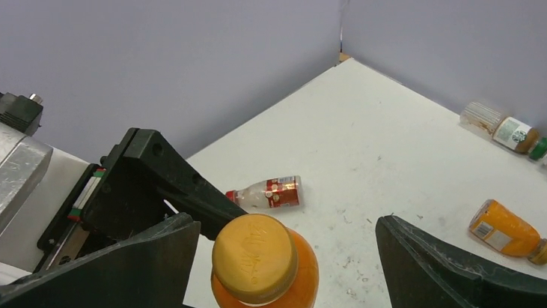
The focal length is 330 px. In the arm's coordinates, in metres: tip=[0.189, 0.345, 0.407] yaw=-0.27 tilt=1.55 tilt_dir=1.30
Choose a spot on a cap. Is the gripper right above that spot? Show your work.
Cap: at (254, 255)
Going straight down, the gripper lands: below the image
Gap right in the image ~ -0.014 m
Gap up in the image ~ -0.017 m (measured in the arm's xy plane; from this camera angle, the point appears above the landing spot)
Image right, in the arm's axes = (cos(yaw), sin(yaw)) = (cos(-0.27), sin(-0.27)) = (0.964, -0.267)
Image up, in the arm's axes = (-sin(yaw), cos(yaw)) = (0.267, 0.964)
Move = gap right * image right + gap up * image up = -0.014 * (0.964, -0.267) + (-0.017) * (0.267, 0.964) = (-0.018, -0.013) m
New position = tip + move = (0.189, 0.345) + (-0.018, -0.013) = (0.171, 0.332) m
Length of the move = sqrt((-0.018)**2 + (-0.013)**2) = 0.022 m
Lined up (within 0.02 m)? 0.022 >= 0.02, so no
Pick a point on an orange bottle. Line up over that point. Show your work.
Orange bottle: at (265, 275)
Going straight down, the gripper lands: below the image
Gap right in the image ~ -0.008 m
Gap up in the image ~ -0.026 m (measured in the arm's xy plane; from this camera angle, the point appears above the landing spot)
Image right, in the arm's axes = (cos(yaw), sin(yaw)) = (cos(-0.27), sin(-0.27)) = (0.964, -0.267)
Image up, in the arm's axes = (-sin(yaw), cos(yaw)) = (0.267, 0.964)
Move = gap right * image right + gap up * image up = -0.008 * (0.964, -0.267) + (-0.026) * (0.267, 0.964) = (-0.015, -0.023) m
New position = tip + move = (0.189, 0.345) + (-0.015, -0.023) = (0.174, 0.322) m
Length of the move = sqrt((-0.015)**2 + (-0.023)**2) = 0.027 m
Lined up to begin with (within 0.02 m)? 0.027 >= 0.02, so no
